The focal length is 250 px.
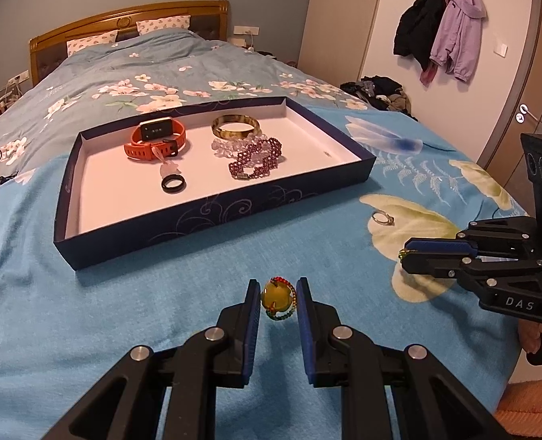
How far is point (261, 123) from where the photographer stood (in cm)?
32.5

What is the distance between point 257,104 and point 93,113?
38.6 centimetres

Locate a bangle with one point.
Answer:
(236, 127)

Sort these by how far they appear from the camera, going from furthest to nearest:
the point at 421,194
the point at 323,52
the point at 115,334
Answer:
the point at 323,52 → the point at 421,194 → the point at 115,334

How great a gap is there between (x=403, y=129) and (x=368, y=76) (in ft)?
5.43

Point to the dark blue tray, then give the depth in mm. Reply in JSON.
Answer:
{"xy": [210, 221], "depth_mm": 180}

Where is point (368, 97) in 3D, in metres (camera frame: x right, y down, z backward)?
(0.652, -0.831, -1.434)

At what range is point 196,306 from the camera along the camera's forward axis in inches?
5.50

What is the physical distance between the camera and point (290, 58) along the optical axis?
7.401 ft

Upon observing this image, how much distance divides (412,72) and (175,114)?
1.75 meters

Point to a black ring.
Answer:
(172,184)

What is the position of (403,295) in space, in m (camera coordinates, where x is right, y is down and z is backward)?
(0.099, 0.057, -0.161)

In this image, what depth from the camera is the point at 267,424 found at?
95 millimetres

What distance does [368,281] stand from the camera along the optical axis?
16.8cm

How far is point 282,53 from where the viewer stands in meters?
2.18

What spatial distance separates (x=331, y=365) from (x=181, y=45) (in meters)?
1.85

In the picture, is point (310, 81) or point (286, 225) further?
point (310, 81)

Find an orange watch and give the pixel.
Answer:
(155,141)

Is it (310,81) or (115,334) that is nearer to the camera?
(115,334)

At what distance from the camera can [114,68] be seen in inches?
32.50

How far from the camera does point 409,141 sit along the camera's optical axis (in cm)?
35.8
